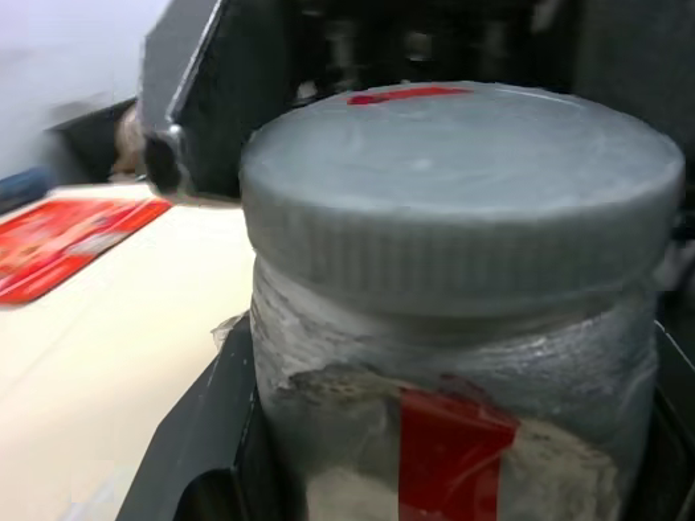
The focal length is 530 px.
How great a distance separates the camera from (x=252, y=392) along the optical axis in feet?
0.214

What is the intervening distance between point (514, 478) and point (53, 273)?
594 millimetres

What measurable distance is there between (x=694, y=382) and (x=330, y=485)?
47 millimetres

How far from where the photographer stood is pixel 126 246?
23.85 inches

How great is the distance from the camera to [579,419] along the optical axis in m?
0.055

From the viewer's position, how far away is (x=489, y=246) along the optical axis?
5.2 cm

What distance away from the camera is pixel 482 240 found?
5.1 cm

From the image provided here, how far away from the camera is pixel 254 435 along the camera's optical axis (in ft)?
0.204

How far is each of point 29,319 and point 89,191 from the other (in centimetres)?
41.4

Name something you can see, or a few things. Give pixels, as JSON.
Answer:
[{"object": "jar", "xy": [462, 481]}]

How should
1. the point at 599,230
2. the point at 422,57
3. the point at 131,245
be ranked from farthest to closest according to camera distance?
the point at 131,245
the point at 422,57
the point at 599,230

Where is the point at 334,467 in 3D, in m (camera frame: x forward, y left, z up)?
(0.061, 0.002, -0.024)

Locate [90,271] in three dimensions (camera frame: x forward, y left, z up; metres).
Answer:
(0.550, 0.267, -0.012)

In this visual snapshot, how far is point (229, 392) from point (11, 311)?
51.6 centimetres

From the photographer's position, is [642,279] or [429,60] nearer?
[642,279]

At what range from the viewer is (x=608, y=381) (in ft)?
0.180

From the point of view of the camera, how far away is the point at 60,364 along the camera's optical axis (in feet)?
1.300

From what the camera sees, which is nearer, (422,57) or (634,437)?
(634,437)
